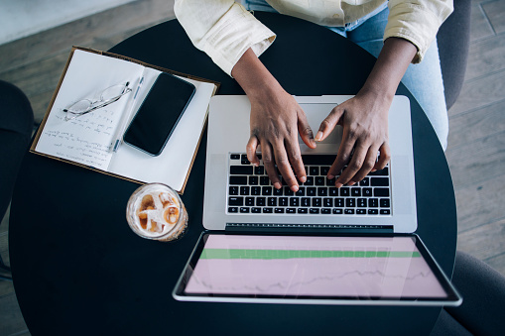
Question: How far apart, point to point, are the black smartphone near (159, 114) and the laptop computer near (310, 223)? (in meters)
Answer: 0.311 meters

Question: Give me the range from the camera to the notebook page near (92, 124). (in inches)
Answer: 29.2 inches

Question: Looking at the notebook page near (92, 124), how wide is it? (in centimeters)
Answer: 11.8 centimeters

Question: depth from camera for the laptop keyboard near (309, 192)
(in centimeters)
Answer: 70.2 centimeters

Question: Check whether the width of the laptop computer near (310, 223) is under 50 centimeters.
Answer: yes

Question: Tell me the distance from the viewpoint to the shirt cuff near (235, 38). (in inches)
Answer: 28.3 inches

